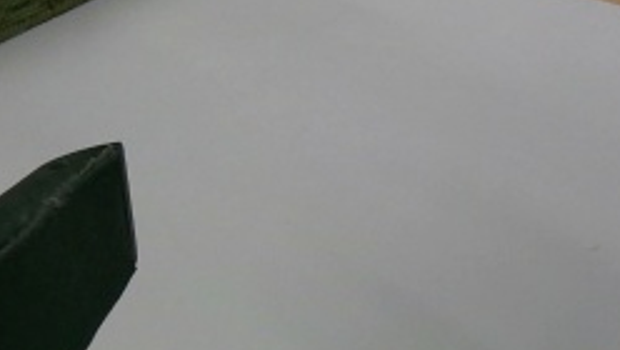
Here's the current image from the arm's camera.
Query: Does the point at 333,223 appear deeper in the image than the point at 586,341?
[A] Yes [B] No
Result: A
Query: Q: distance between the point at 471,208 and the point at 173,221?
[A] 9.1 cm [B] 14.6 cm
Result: B
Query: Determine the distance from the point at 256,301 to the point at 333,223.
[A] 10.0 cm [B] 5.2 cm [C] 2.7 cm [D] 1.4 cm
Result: B
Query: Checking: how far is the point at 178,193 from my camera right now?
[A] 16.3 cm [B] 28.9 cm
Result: B
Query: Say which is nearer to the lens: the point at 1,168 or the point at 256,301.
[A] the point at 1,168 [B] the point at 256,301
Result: B
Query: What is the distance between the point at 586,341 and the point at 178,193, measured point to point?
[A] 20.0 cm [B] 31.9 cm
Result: A
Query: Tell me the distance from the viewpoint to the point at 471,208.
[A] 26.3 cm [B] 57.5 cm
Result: A
